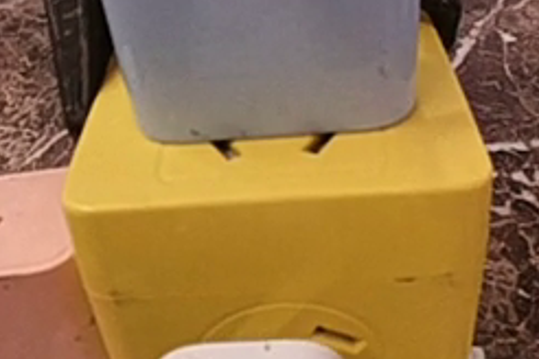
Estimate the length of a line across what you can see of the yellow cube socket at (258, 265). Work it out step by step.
True span ≈ 5.7 cm
Opposite edges: (86, 291), (487, 231)
Apparent span = √((487 − 86)² + (291 − 231)²) = 405 px
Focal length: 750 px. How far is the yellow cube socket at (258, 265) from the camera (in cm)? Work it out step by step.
Depth = focal length × true span ÷ apparent span = 750 × 5.7 ÷ 405 = 10.6 cm
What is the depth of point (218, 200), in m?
0.096
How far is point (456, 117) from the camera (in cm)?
10.4
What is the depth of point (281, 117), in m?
0.101
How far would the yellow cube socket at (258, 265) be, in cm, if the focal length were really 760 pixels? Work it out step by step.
Depth = focal length × true span ÷ apparent span = 760 × 5.7 ÷ 405 = 10.7 cm
